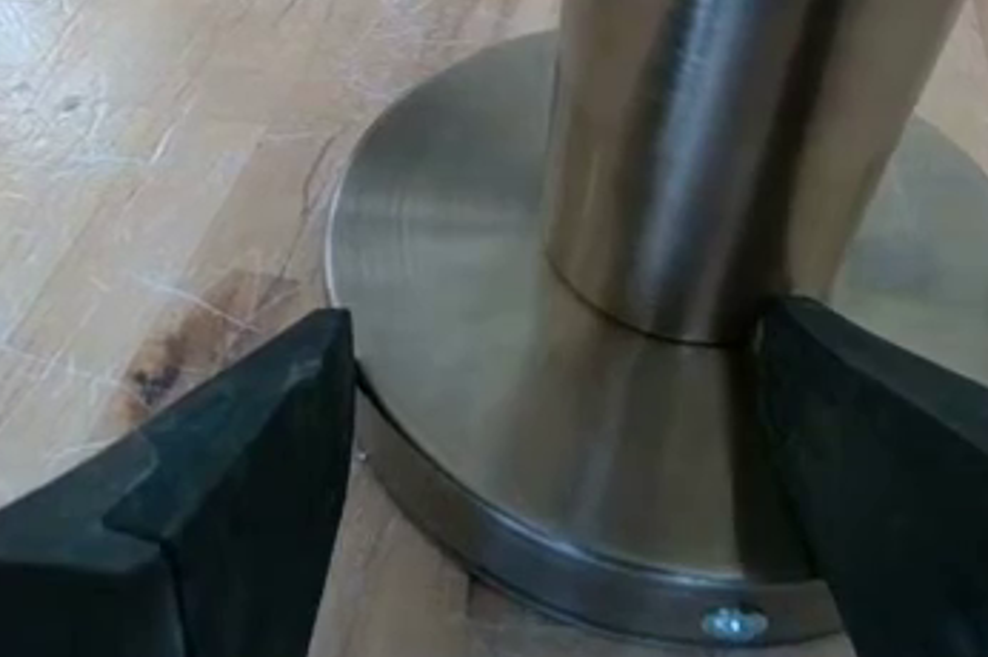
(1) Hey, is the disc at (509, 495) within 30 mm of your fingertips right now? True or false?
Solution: True
